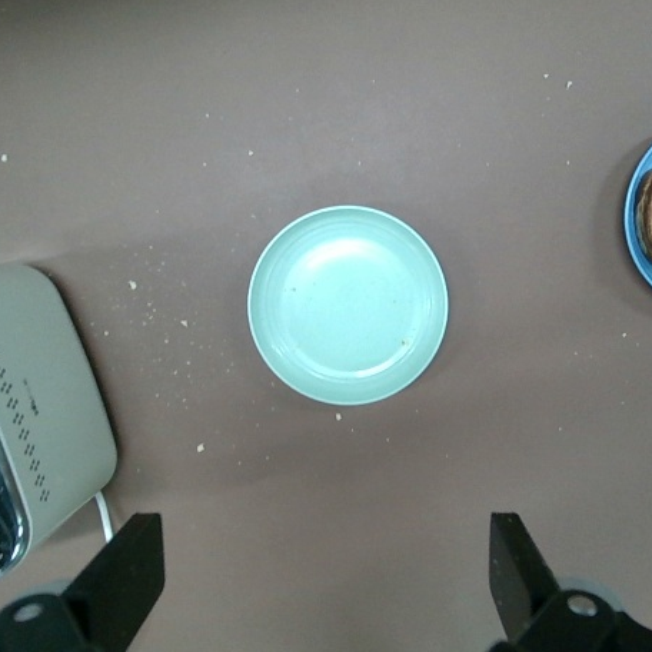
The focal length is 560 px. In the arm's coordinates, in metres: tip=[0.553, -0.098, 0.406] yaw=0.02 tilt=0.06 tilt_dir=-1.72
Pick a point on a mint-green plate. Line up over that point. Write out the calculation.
Mint-green plate: pixel (348, 295)
Going straight down, the gripper lands at: (357, 317)
Gap right in the picture ≈ -0.010 m
Gap up in the picture ≈ 0.023 m
Picture right, in the arm's axes = (cos(yaw), sin(yaw)) = (cos(0.02), sin(0.02)) = (1.000, 0.020)
Picture up, in the arm's axes = (-sin(yaw), cos(yaw)) = (-0.020, 1.000)
Move = gap right × picture right + gap up × picture up = -0.010 × (1.000, 0.020) + 0.023 × (-0.020, 1.000) = (-0.010, 0.023) m
Goal = tip + move = (0.553, -0.098) + (-0.010, 0.023) = (0.543, -0.075) m
Length of the move = √((-0.010)² + 0.023²) = 0.025 m
Lined up already (within 0.02 m)? 0.025 ≥ 0.02, so no
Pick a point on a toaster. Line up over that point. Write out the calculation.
Toaster: pixel (7, 441)
Going straight down, the gripper lands at: (357, 317)
Gap right in the picture ≈ -0.263 m
Gap up in the picture ≈ -0.066 m
Picture right, in the arm's axes = (cos(yaw), sin(yaw)) = (cos(0.02), sin(0.02)) = (1.000, 0.020)
Picture up, in the arm's axes = (-sin(yaw), cos(yaw)) = (-0.020, 1.000)
Move = gap right × picture right + gap up × picture up = -0.263 × (1.000, 0.020) + (-0.066) × (-0.020, 1.000) = (-0.262, -0.071) m
Goal = tip + move = (0.553, -0.098) + (-0.262, -0.071) = (0.291, -0.169) m
Length of the move = √((-0.262)² + (-0.071)²) = 0.271 m
Lined up already (within 0.02 m)? 0.271 ≥ 0.02, so no
